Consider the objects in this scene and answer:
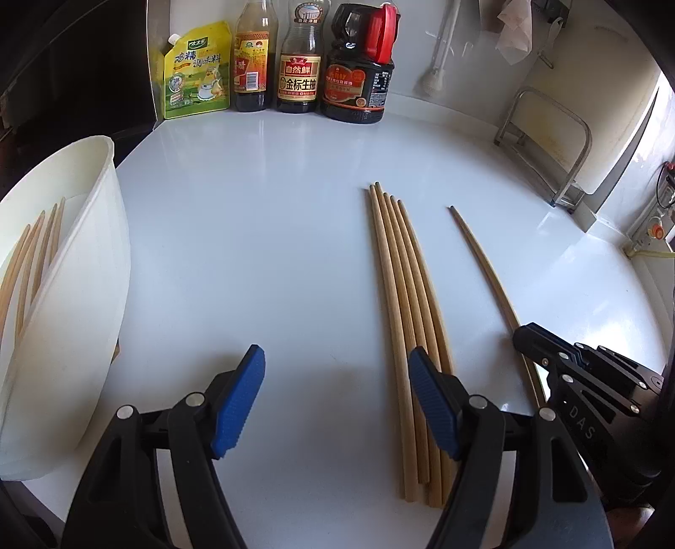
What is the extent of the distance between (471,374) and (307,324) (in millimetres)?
106

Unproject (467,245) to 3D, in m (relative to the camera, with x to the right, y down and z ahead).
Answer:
(0.115, -0.034, 0.206)

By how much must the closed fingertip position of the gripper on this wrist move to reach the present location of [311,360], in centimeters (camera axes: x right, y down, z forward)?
(-1.3, 0.7, 0.3)

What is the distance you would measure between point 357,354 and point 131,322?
0.471 feet

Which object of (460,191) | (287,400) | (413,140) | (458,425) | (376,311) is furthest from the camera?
(413,140)

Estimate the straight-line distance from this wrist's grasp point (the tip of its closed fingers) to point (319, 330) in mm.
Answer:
19

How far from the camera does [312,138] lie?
0.282 meters

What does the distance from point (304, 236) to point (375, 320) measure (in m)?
0.079

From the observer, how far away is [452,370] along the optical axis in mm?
135

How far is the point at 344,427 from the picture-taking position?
115 millimetres

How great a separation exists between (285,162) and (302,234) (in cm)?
10.8

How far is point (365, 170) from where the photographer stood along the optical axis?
0.819ft

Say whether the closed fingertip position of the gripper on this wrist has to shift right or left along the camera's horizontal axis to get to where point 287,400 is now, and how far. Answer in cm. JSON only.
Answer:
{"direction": "left", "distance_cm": 2.5}

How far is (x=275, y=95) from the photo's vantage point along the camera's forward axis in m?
0.327

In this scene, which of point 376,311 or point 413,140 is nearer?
point 376,311

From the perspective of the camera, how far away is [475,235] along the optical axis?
216 mm

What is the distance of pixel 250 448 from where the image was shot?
0.102m

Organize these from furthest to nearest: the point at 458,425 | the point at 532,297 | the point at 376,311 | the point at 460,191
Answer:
the point at 460,191, the point at 532,297, the point at 376,311, the point at 458,425

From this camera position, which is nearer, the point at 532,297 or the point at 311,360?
the point at 311,360

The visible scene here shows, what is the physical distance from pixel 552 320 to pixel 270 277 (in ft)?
0.790

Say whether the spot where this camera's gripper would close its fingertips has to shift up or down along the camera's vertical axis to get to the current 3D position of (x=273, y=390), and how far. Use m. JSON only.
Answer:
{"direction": "down", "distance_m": 0.020}

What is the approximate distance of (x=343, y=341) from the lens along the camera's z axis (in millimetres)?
142

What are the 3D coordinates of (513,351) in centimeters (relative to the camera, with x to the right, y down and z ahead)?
(12.8, 4.9, 15.1)

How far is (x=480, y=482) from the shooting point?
41 mm

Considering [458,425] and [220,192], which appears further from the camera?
[220,192]

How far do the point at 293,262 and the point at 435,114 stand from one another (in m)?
0.443

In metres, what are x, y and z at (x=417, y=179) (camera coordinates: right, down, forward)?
(0.088, -0.113, 0.256)
